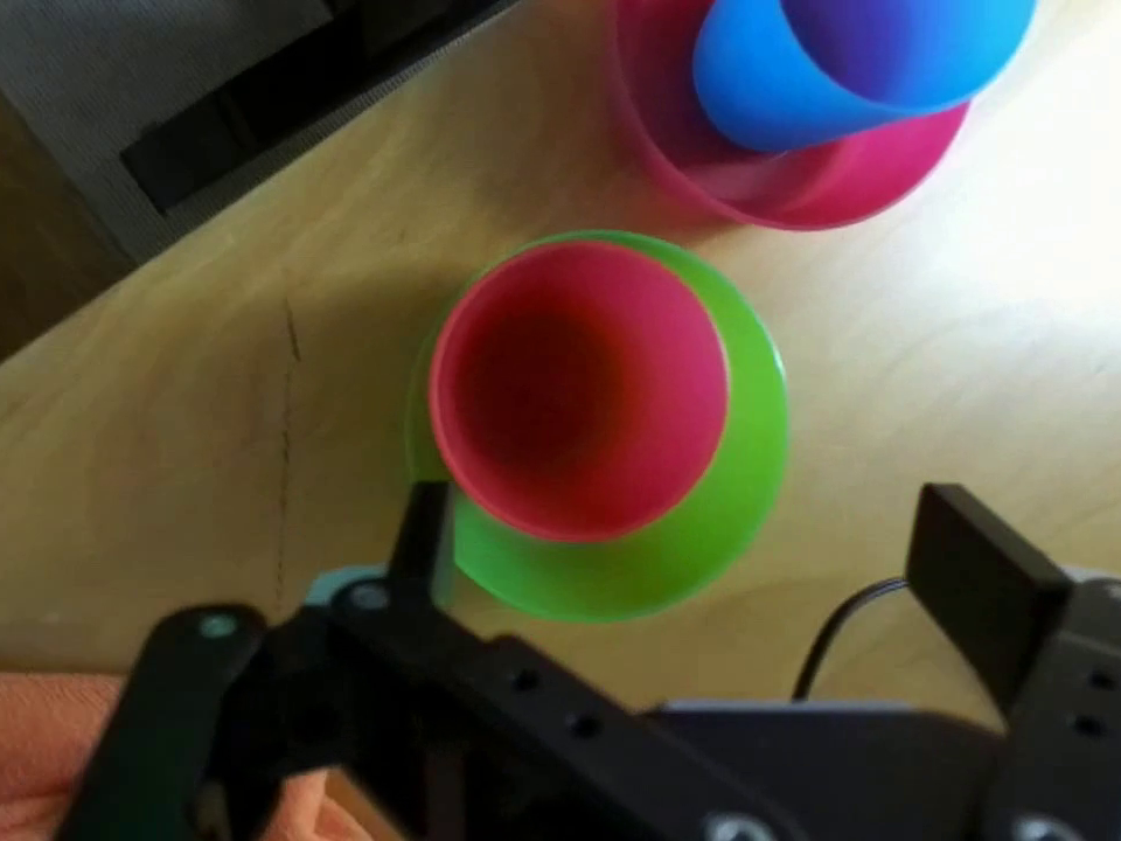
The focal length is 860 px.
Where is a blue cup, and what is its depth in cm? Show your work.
Position in the image: (758, 89)
Opposite edges: (693, 76), (996, 76)
Size in pixels = 996 - 693 = 303 px
Actual size ≈ 9.4 cm
Distance = focal length * actual size / size in pixels = 860 * 9.4 / 303 = 26.7 cm
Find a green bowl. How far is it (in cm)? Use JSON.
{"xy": [627, 574], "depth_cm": 25.3}
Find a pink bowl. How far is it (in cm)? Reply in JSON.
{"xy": [886, 176], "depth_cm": 28.2}
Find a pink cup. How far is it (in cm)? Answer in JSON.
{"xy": [583, 393], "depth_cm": 28.6}
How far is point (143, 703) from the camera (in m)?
0.093
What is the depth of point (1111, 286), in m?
0.333
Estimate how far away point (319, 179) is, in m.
0.287
